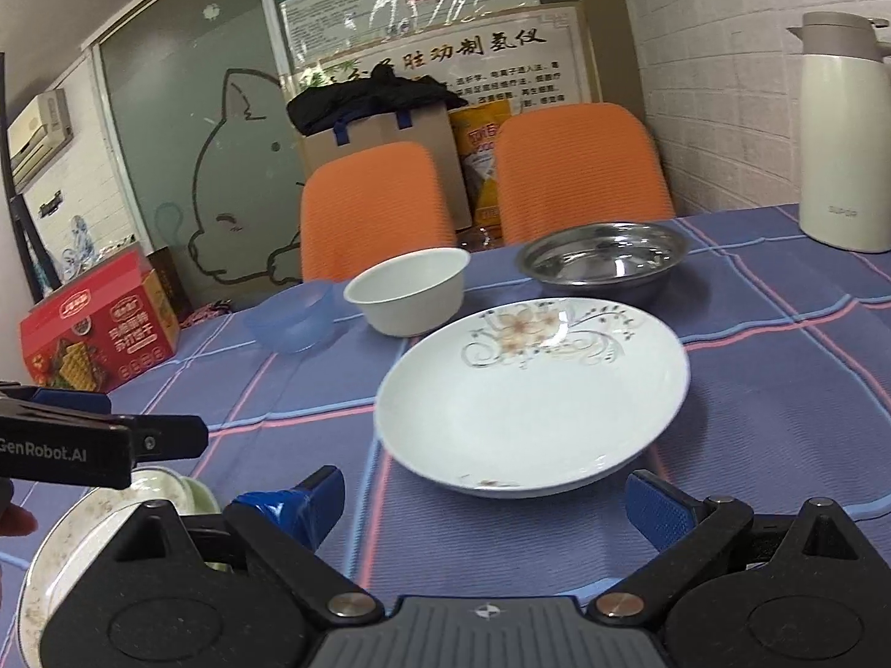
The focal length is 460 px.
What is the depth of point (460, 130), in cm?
115.7
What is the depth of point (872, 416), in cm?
18.6
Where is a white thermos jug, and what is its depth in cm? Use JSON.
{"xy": [850, 116], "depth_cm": 29.0}
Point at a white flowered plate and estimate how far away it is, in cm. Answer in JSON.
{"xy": [533, 399], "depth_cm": 27.2}
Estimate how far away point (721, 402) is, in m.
0.232
